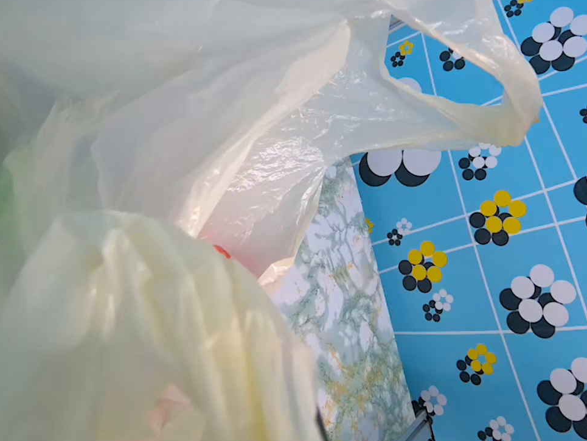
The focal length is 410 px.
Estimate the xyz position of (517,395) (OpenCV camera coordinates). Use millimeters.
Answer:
(376, 267, 736)

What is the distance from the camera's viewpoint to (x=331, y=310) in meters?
0.635

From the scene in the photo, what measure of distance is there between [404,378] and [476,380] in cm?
12.9

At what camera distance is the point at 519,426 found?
2.409 feet

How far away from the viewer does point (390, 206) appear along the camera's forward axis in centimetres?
86.4

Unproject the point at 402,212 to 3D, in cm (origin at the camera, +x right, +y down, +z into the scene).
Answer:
(22.6, -2.1, 84.8)

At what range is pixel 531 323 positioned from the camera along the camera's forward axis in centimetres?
72.4

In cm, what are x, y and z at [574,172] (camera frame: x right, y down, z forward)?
(47.1, -7.8, 69.0)

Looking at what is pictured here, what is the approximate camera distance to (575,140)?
69.0 cm

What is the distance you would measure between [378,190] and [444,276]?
0.669ft

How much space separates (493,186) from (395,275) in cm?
24.4

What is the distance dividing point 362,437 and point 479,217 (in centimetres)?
41.2

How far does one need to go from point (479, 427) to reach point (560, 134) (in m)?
0.494

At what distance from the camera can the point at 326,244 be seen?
67.5cm

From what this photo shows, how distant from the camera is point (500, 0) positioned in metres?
0.754

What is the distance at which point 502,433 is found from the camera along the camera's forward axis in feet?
2.450

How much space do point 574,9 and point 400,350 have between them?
2.173 ft

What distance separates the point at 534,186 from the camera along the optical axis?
2.371 feet
